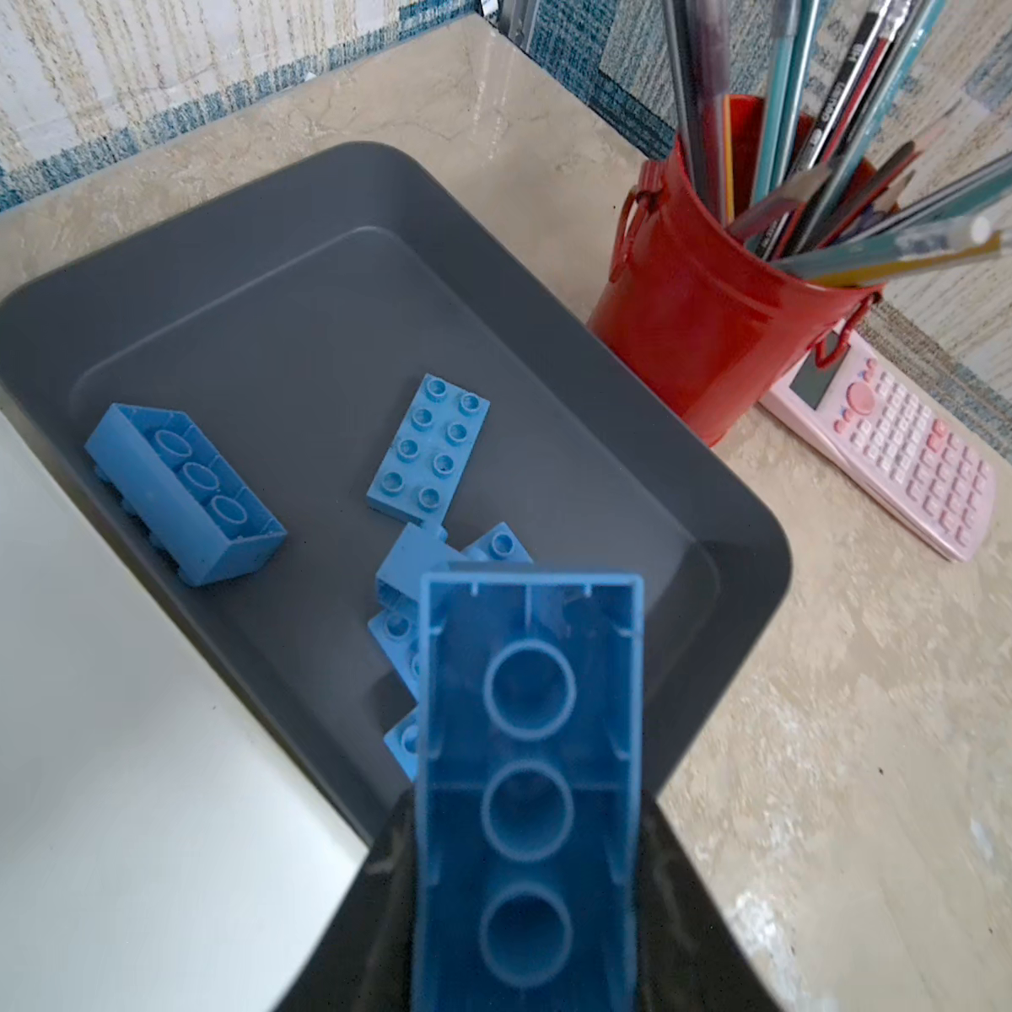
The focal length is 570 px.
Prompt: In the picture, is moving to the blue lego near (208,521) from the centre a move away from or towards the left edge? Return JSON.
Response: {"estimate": "towards"}

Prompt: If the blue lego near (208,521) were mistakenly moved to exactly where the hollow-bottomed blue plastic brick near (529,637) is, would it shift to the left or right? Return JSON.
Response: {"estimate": "right"}

